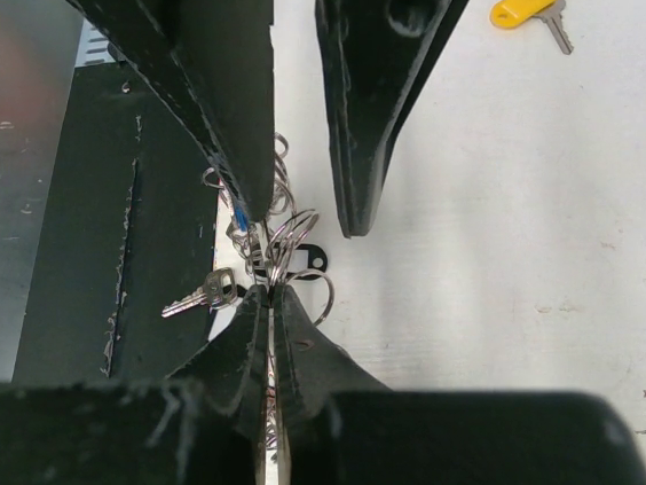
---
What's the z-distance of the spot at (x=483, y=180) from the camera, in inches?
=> 12.1 in
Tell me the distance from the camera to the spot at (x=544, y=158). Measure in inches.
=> 12.2 in
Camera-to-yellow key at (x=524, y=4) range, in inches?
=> 13.2 in
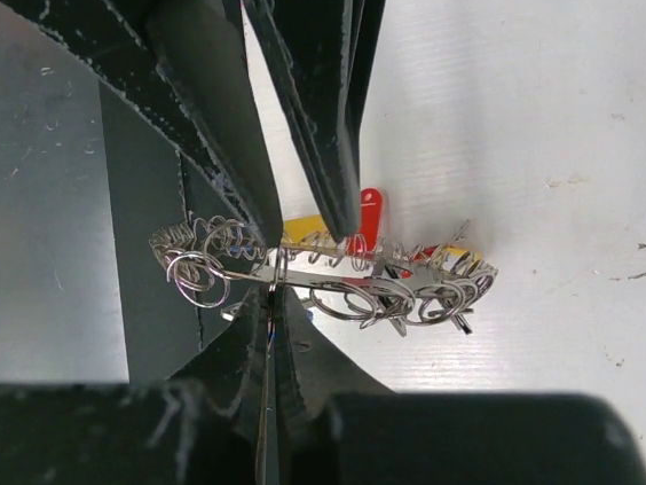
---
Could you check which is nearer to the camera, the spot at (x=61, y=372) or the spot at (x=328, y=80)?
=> the spot at (x=328, y=80)
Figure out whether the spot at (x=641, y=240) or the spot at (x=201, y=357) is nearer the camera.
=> the spot at (x=201, y=357)
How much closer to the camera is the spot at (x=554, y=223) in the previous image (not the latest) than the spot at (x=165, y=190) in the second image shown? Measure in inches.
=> 3.0 in
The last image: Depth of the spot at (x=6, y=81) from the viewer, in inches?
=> 15.7 in
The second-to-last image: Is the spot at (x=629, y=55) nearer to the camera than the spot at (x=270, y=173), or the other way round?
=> the spot at (x=270, y=173)
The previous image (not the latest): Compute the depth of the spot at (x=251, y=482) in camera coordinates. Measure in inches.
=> 2.2 in
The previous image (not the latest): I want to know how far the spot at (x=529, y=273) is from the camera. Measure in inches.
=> 11.3 in
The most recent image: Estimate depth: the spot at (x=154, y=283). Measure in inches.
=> 14.8 in
